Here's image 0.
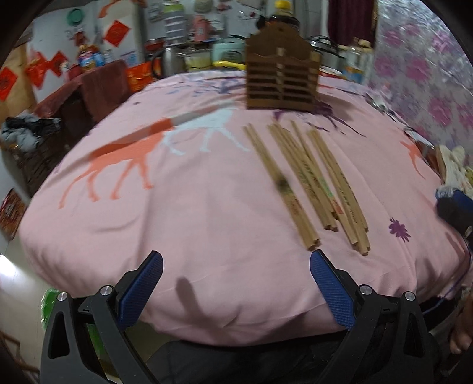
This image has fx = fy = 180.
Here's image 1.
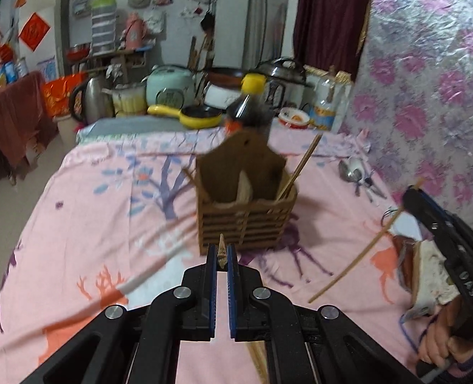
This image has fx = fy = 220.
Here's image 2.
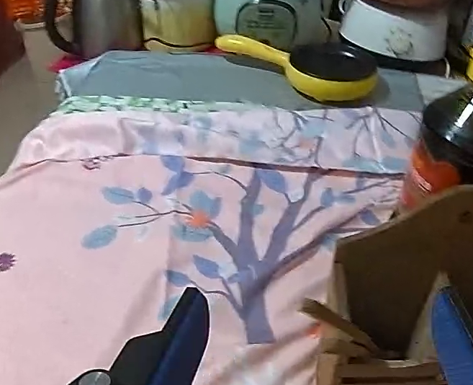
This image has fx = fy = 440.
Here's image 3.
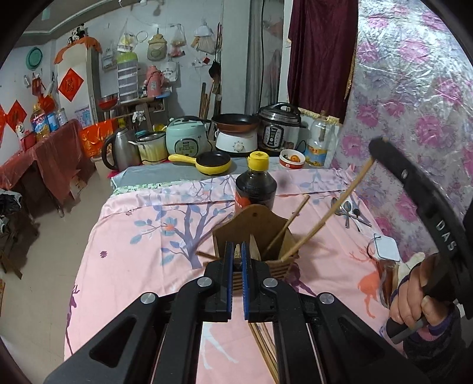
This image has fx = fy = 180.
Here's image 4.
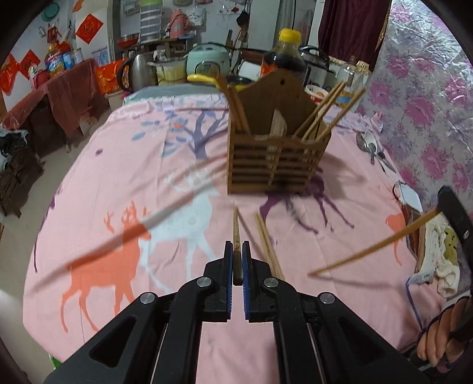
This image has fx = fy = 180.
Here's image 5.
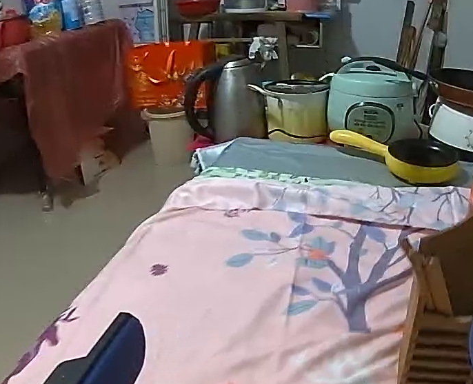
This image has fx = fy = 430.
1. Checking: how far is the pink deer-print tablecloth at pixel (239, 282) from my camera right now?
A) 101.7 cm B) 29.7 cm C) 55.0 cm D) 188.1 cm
C
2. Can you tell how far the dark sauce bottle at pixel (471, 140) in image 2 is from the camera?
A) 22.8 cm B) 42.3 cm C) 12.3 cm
A
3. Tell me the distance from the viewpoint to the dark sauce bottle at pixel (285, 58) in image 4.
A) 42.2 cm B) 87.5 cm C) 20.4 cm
C
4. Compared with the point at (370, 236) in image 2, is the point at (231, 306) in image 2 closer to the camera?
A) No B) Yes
A
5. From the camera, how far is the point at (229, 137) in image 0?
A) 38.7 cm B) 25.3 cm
B
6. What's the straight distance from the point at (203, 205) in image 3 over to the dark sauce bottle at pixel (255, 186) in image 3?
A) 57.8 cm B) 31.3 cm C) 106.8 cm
B
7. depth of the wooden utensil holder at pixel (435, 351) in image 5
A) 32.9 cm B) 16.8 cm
A
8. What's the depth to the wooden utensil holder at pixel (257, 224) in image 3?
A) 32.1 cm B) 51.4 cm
A
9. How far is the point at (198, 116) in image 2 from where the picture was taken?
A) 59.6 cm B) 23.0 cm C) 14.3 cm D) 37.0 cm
A
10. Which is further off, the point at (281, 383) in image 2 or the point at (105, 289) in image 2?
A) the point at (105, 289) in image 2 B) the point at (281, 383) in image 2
A
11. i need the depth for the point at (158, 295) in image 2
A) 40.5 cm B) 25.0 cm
A
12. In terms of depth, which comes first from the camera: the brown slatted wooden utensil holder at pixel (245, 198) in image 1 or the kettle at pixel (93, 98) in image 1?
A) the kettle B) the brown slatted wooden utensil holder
B
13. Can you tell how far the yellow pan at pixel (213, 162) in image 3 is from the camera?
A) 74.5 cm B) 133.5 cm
A
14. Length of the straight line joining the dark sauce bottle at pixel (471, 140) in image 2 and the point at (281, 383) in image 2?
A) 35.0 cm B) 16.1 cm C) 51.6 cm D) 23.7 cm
D
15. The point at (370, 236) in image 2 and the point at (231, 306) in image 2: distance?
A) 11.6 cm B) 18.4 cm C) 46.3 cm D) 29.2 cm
B
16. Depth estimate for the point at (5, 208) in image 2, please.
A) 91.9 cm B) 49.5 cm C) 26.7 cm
B
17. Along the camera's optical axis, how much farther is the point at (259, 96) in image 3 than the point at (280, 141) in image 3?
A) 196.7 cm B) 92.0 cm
B
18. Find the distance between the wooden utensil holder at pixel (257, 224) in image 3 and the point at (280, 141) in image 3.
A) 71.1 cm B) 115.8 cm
A
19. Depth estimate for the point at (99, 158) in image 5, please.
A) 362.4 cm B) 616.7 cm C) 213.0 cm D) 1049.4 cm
C
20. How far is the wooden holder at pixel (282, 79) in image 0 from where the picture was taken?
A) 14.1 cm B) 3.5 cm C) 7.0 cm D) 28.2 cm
D
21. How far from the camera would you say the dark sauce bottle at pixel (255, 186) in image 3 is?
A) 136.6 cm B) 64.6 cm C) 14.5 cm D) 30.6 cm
D
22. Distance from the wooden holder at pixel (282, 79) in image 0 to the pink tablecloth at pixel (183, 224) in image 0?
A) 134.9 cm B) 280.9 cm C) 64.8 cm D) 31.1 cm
D
